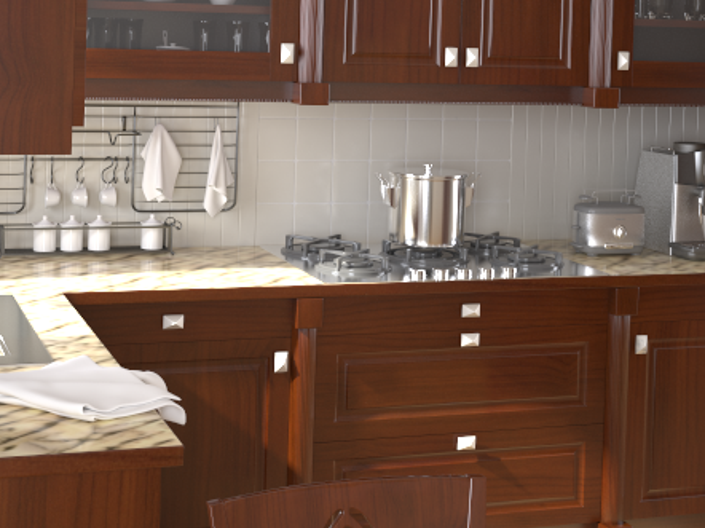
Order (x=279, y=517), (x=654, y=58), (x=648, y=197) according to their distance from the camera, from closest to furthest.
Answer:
(x=279, y=517) < (x=654, y=58) < (x=648, y=197)

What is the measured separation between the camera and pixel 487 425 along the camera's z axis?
3.83 m

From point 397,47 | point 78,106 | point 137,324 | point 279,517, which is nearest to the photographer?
point 279,517

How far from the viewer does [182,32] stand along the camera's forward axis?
348 centimetres

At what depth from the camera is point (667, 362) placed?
399cm

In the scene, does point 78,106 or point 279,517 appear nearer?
point 279,517

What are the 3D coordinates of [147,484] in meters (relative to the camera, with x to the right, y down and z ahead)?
(-0.31, 0.33, 2.20)

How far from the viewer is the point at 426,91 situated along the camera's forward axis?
12.3 ft

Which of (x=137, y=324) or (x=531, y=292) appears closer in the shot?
(x=137, y=324)

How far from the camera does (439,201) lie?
3.88 metres

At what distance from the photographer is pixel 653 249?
14.1 ft

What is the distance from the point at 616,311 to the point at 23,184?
1648mm

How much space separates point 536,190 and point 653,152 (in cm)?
38

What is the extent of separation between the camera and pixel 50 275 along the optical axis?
139 inches

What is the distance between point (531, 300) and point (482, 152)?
2.23 ft

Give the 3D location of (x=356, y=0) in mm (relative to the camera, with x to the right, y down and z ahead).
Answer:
(12, -683, 3627)

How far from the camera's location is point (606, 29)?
152 inches

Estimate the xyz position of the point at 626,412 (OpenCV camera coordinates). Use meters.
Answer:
(0.74, 0.39, 3.95)

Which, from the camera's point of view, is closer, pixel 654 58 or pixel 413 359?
pixel 413 359

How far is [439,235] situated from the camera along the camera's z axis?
3.90 metres

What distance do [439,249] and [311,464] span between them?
783mm

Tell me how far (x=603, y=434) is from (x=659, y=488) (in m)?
0.24

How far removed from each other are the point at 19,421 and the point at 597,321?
6.56 ft
